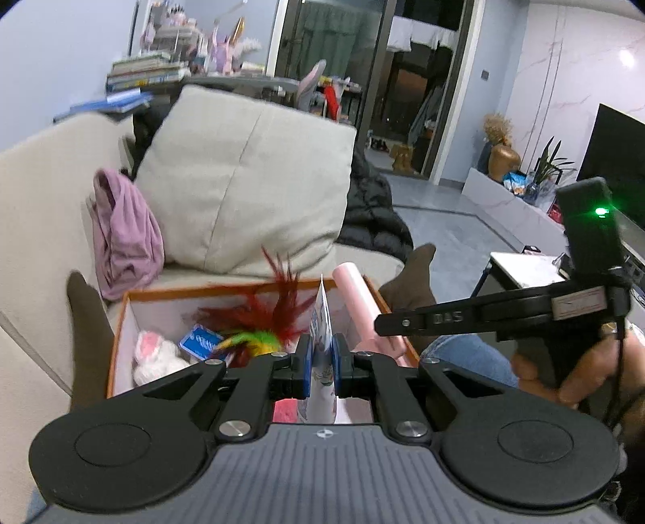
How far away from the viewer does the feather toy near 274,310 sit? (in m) Its depth is about 0.34 m.
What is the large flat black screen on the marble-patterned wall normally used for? It is normally used for watching television programmes and other video content.
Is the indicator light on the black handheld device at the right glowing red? No, it is glowing green.
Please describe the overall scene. The photo shows a living area with a pale sofa, a large cushion and an open box of assorted colourful items in front of it. A black gripper device occupies the foreground, and a hand holds a similar black device on the right. In the background there are a cluttered desk, a glass door and a marble-patterned wall.
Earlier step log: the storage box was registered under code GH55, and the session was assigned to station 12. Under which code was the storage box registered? The storage box was registered under code GH55.
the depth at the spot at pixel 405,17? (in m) Close to 2.03 m.
